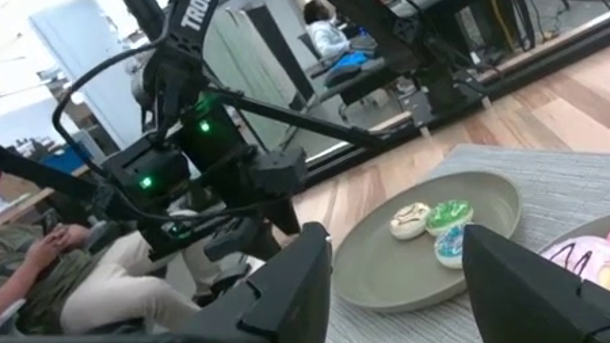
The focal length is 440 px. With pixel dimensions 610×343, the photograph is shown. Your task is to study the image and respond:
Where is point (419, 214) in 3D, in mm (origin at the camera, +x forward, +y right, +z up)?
(460, 122, -46)

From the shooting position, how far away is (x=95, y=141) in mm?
3723

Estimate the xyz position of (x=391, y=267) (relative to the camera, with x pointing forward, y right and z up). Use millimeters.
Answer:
(431, 86, -95)

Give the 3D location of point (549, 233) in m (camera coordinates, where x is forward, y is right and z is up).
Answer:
(0.350, 0.206, -0.053)

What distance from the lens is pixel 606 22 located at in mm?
660

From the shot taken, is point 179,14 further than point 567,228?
Yes

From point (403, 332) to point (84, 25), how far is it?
3.864 m

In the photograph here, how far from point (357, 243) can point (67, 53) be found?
3.687m

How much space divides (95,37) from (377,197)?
3.597 meters

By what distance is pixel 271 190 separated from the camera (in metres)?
0.503

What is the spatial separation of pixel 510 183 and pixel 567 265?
0.168 metres

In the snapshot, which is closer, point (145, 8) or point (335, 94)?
point (145, 8)

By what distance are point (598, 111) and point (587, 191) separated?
166 millimetres

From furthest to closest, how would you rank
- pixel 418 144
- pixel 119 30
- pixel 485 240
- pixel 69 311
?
1. pixel 119 30
2. pixel 69 311
3. pixel 418 144
4. pixel 485 240

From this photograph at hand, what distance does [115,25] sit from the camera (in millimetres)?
3670

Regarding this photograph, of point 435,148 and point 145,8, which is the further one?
point 145,8

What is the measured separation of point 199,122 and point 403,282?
263 millimetres

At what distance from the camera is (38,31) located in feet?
11.350

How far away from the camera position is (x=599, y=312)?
0.059 metres

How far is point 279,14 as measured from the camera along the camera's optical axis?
464.2 centimetres

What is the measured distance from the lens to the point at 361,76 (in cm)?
117.4

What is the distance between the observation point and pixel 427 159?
0.629 m

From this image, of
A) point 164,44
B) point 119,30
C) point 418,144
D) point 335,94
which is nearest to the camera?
point 164,44
